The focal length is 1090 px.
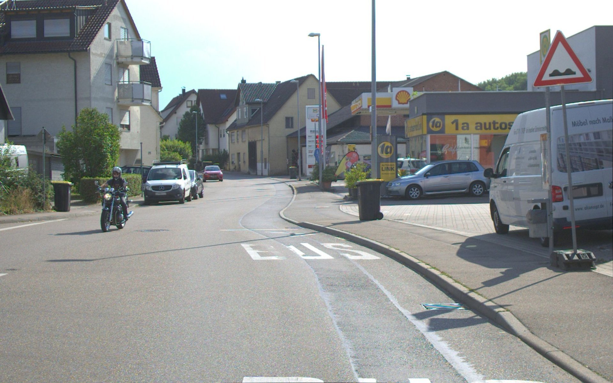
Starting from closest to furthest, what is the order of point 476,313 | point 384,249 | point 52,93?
point 476,313 → point 384,249 → point 52,93

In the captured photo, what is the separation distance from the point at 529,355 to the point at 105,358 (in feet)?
11.5

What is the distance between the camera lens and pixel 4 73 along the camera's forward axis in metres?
55.5

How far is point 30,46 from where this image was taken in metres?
66.9

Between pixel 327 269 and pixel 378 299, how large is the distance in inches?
152

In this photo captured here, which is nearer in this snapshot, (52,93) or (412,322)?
(412,322)

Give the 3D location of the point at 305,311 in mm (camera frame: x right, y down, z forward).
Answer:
(8, 1333, 11862)

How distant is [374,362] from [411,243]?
12.0 meters

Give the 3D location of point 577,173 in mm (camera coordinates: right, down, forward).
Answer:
(4579, -229, 18373)

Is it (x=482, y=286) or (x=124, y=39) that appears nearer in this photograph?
(x=482, y=286)

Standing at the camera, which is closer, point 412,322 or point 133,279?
point 412,322

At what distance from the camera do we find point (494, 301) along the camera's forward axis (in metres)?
12.0

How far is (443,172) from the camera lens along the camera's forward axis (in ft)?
143

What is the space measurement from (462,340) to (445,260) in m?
7.08

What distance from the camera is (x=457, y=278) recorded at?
14499 mm

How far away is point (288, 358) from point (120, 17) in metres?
63.2

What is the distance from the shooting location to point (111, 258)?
61.3 feet

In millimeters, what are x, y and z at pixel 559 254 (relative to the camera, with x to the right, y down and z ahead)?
(3652, 960, 15687)

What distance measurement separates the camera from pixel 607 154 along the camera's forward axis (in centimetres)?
1839

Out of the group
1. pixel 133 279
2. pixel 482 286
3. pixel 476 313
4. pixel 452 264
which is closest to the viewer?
pixel 476 313

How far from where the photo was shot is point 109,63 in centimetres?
6800

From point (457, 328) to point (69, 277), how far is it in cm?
670

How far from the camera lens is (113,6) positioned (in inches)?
2764
